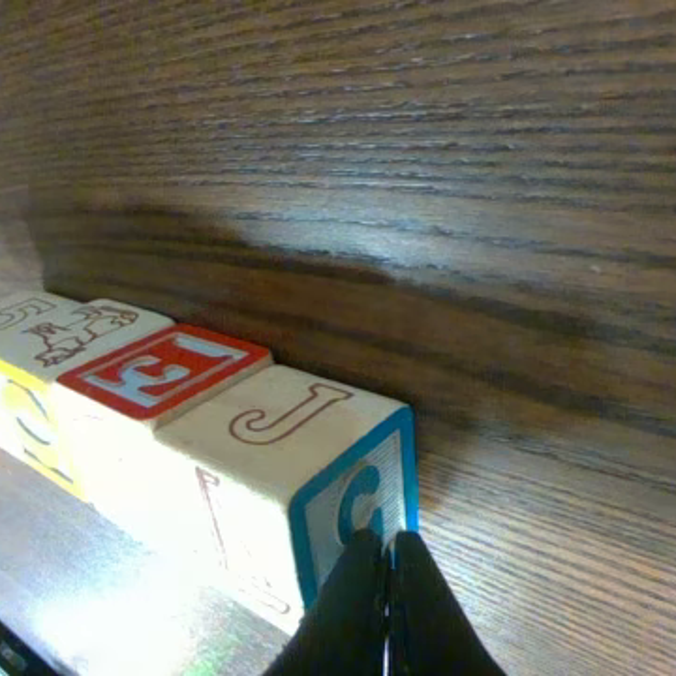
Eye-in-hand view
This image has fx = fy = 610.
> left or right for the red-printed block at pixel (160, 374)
left
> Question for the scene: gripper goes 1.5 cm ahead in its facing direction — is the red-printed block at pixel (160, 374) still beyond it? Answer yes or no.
Yes.
